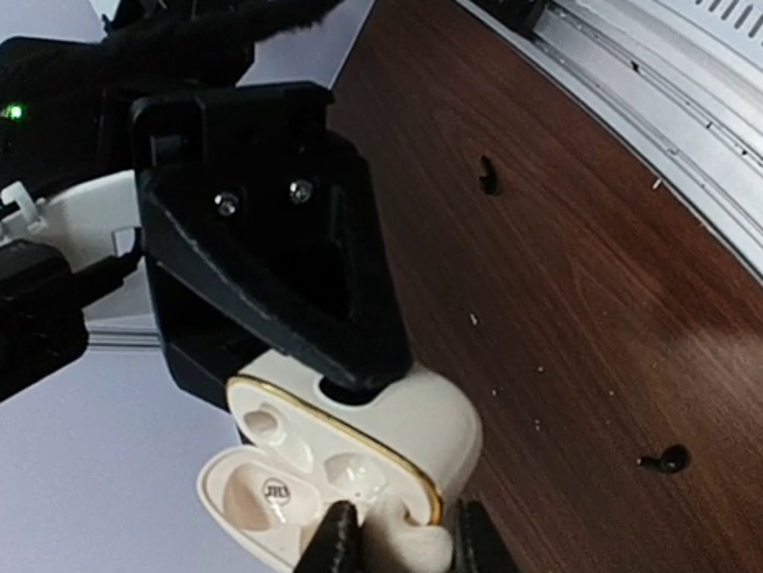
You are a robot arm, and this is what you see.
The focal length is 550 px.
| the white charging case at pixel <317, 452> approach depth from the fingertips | 0.5 in. |
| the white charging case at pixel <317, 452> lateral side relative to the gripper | Left. |
